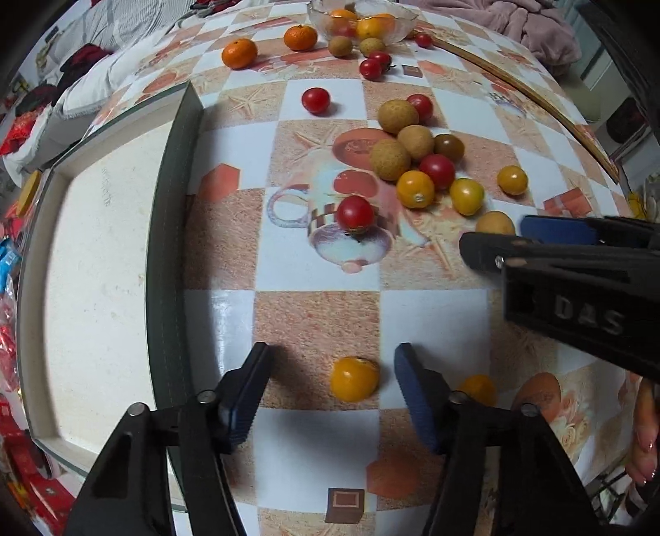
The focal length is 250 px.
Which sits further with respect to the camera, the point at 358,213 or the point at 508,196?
the point at 508,196

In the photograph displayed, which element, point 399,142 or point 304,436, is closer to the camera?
point 304,436

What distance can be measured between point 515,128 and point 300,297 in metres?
0.252

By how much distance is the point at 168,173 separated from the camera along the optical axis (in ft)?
0.386

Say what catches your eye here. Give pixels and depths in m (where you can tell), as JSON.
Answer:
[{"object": "clear glass bowl", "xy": [395, 25]}, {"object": "small orange-yellow tomato", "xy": [478, 389], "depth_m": 0.103}]

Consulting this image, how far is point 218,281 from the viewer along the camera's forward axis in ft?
0.432

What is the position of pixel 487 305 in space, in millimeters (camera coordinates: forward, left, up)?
(128, -90, -14)

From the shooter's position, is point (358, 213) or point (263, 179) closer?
point (358, 213)

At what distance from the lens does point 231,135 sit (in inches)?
6.18

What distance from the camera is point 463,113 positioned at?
16.5 centimetres

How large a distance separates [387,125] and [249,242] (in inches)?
4.61

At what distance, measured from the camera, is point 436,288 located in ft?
0.428

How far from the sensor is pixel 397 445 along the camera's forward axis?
4.35 inches

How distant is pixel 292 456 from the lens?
0.109 meters

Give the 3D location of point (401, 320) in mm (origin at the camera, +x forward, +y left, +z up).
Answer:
(127, -36, -20)

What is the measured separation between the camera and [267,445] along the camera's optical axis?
0.111m

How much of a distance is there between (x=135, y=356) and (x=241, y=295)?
0.082m

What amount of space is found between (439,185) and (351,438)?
0.486 feet
